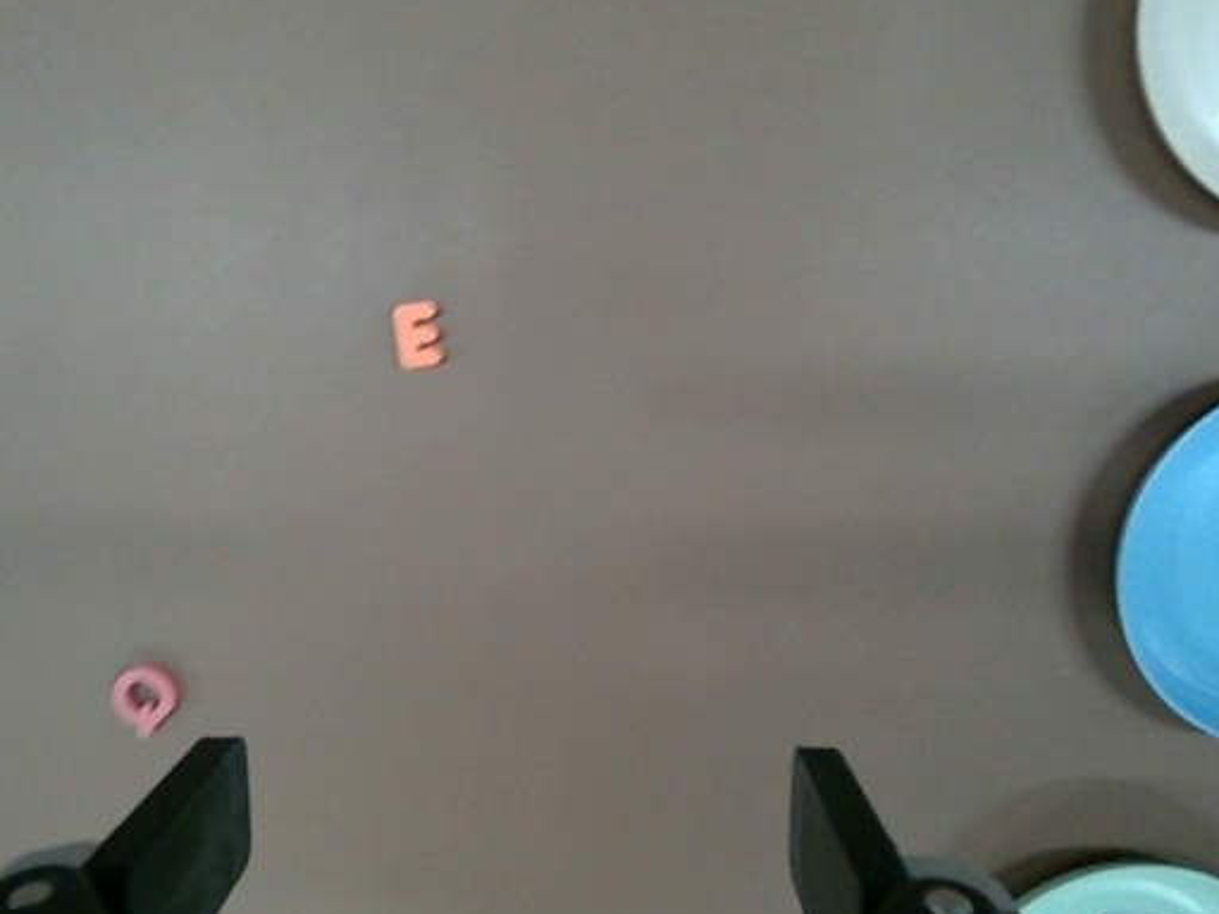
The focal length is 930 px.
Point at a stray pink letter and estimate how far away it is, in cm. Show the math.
Location: (144, 698)
Opposite edges: (122, 719), (170, 672)
Span in pixels = √((170 - 122)² + (719 - 672)²) = 67 px
Actual span ≈ 3.7 cm
Distance from the camera = focal length · actual span / span in pixels = 930 · 3.7 / 67 = 51.4 cm
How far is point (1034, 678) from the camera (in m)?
0.499
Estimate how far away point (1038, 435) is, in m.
0.481
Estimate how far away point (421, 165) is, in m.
0.461
